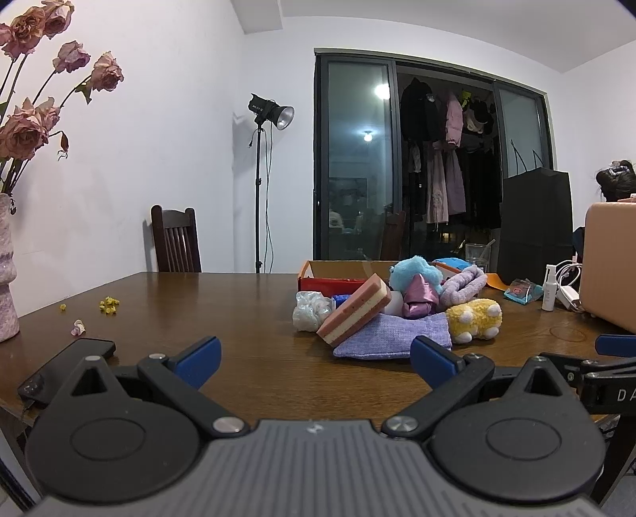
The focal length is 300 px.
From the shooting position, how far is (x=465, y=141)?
9.919 ft

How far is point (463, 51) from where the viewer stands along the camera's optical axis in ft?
6.162

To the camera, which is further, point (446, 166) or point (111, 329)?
point (446, 166)

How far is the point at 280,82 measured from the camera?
1.942m

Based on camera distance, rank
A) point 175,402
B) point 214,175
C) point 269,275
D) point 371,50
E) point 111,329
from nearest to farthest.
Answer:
point 175,402 → point 111,329 → point 269,275 → point 214,175 → point 371,50

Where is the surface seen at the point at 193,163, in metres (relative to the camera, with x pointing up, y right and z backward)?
(0.506, -0.609, -1.311)

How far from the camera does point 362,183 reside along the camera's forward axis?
7.231 feet

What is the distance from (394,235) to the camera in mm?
1823

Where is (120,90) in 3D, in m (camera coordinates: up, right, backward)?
(0.538, -0.604, -0.641)

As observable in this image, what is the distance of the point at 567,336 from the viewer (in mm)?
340

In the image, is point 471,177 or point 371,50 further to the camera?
point 471,177

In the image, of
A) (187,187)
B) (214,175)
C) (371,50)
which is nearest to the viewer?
(187,187)

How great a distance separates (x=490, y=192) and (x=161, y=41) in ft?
11.663

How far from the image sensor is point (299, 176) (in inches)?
80.34

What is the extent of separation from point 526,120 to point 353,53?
5.620 ft

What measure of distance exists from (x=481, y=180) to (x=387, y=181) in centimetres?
172.7

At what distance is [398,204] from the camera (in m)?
2.172

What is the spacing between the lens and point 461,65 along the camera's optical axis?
6.271ft

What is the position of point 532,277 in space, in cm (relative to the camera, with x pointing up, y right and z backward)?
(-2.7, 54.6, -61.5)

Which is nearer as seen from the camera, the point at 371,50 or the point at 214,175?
the point at 214,175

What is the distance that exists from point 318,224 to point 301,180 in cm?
34.4

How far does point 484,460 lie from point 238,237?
2160 millimetres

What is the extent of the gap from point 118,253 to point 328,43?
2.195 meters
